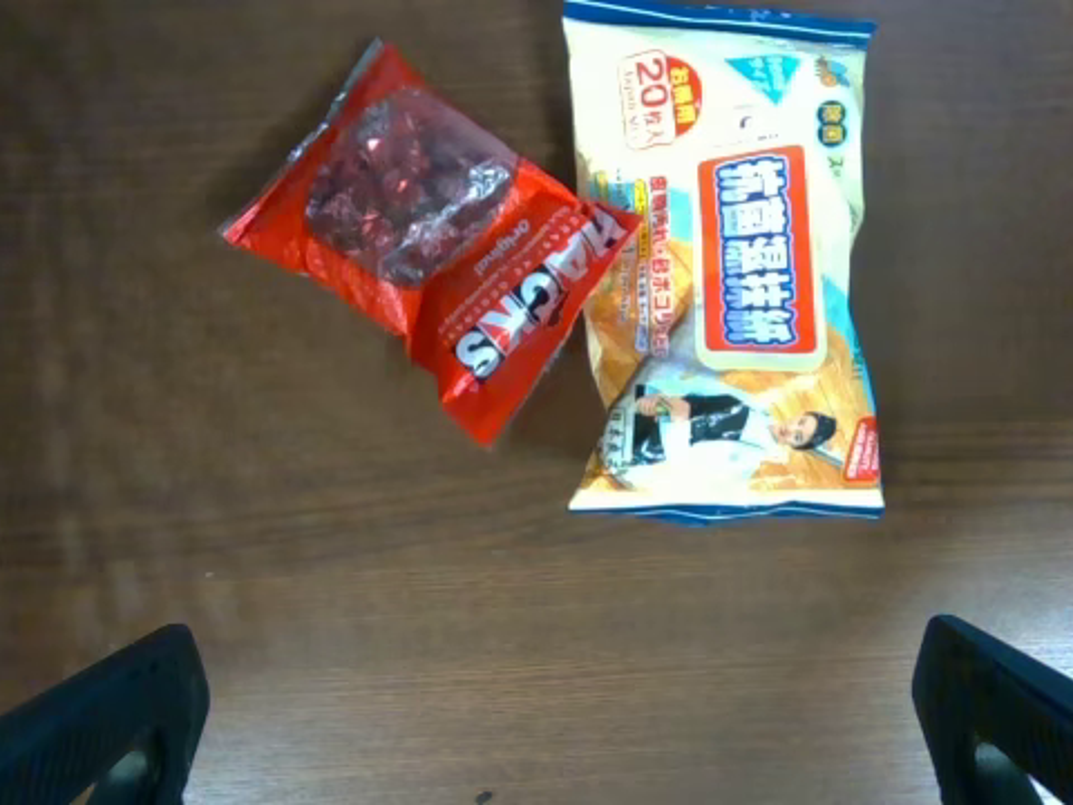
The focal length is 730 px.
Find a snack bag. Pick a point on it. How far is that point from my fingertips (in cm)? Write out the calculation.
Where the fingertips would meet: at (556, 661), depth ≈ 9.5 cm
Snack bag: at (407, 211), depth ≈ 30.0 cm
Ahead = object depth - fingertip depth = 30.0 - 9.5 = 20.5 cm
Right of the fingertips ≈ -6.3 cm
Down from the fingertips ≈ -11.4 cm
Distance = √(ahead² + right² + down²) = √(20.5² + (-6.3)² + (-11.4)²) = 24.3 cm
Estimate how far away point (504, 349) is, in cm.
29.5
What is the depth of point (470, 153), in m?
0.30
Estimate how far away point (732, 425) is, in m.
0.28
